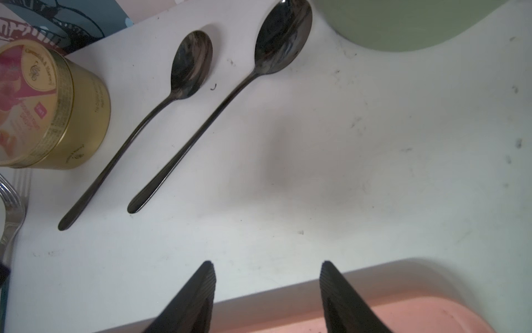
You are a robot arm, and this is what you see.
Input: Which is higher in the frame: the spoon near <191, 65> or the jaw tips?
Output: the spoon near <191, 65>
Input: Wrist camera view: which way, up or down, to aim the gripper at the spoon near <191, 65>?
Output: up
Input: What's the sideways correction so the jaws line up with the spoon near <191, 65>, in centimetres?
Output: left by 6.5
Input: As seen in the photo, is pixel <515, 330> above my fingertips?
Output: no
